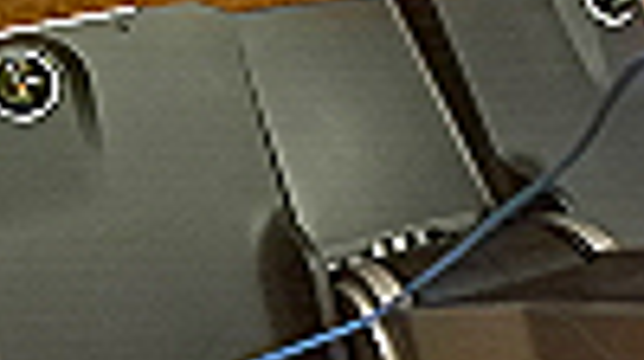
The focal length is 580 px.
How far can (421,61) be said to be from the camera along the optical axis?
1.877ft

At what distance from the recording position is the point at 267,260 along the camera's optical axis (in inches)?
16.88

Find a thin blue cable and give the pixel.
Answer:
(544, 189)

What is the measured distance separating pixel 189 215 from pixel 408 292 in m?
0.168

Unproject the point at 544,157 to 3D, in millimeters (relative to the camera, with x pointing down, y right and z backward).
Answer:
(-20, 192, -542)

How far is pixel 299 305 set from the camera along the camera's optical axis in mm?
424

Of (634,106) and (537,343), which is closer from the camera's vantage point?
(537,343)

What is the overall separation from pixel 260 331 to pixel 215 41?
23.3 centimetres

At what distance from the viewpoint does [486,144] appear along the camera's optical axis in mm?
535

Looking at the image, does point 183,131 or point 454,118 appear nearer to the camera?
point 183,131

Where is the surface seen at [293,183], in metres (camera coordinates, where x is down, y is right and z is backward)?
(0.003, -0.025, -0.483)

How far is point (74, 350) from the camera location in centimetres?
38.2

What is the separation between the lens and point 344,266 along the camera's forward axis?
0.387m

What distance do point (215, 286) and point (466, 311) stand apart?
0.584 feet

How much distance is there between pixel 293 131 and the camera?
50.2 cm

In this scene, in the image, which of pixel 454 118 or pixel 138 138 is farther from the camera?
pixel 454 118

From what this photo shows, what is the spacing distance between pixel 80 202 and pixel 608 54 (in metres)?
0.506

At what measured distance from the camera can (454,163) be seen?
543 mm
